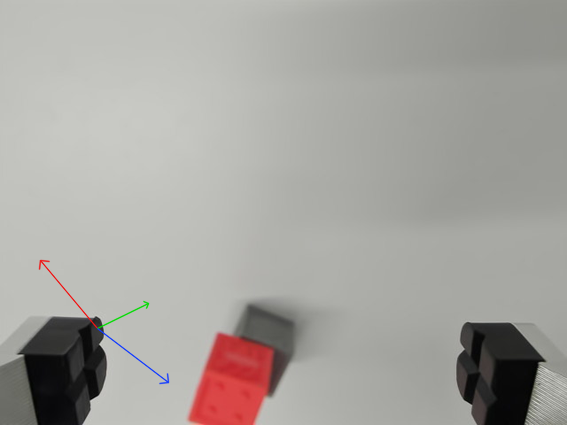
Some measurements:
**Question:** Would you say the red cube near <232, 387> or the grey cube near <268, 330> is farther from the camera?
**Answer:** The grey cube.

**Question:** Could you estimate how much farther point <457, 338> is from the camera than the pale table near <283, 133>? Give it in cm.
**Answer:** Roughly 6.3 cm.

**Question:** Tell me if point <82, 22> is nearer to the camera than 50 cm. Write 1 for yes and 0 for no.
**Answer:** 1

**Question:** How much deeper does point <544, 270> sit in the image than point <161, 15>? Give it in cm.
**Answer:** Roughly 6.5 cm.

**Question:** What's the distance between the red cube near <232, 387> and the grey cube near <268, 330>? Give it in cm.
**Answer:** Roughly 8.0 cm.

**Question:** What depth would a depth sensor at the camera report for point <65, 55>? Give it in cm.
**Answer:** Roughly 38.2 cm.

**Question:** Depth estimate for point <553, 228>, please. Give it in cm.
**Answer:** Roughly 42.3 cm.

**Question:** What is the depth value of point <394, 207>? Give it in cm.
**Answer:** Roughly 42.0 cm.

